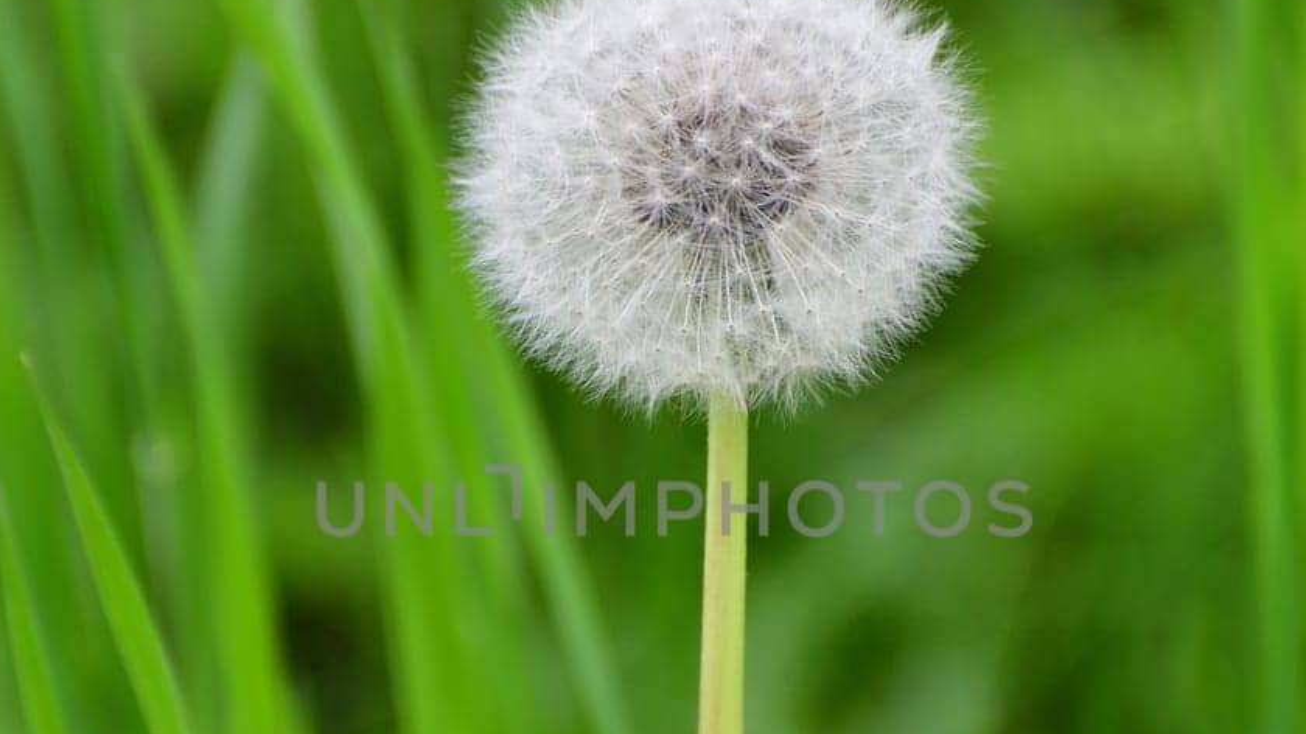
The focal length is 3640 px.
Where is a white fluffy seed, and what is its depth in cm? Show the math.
Pixel: (720, 173)
Edge pixels: (460, 209), (974, 134)
Apparent size = sqrt((974 - 460)**2 + (209 - 134)**2) = 519 px
Actual size ~ 4.1 cm
Depth = focal length * actual size / apparent size = 3640 * 4.1 / 519 = 28.8 cm
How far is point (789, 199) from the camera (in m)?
0.284
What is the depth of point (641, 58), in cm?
28.5
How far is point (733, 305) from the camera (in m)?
0.279
